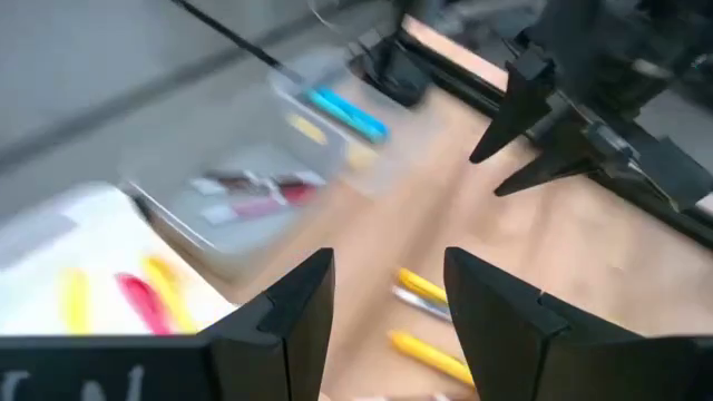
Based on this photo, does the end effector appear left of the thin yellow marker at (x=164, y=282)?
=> Nope
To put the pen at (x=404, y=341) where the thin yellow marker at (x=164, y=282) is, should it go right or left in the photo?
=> Left
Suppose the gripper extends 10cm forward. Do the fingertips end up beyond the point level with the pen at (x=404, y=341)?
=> Nope
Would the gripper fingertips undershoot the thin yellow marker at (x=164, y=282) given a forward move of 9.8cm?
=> Yep
